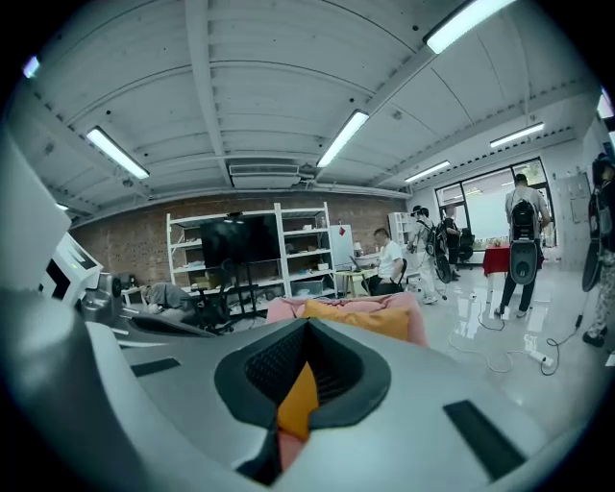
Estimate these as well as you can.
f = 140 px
- Along the viewing direction, how far away is pixel x=268, y=191? Answer in m.
- 3.03 m
- What distance is pixel x=331, y=316 from the camera at? Answer in m.
- 0.45 m
- Pixel x=405, y=186 is how far from the camera? Answer in m.
- 4.16 m
- What depth does the camera see pixel x=390, y=286 at? Answer in m.
- 1.66 m
- how far between pixel x=331, y=316 and pixel x=194, y=265
Answer in m.
- 2.60 m
- Estimate how far from the lens pixel x=343, y=127 is. Answer in m.
- 1.46 m
- please estimate depth for pixel x=194, y=265
Answer in m.
- 2.10 m
- What's the depth to pixel x=209, y=284? Answer in m.
- 2.08 m
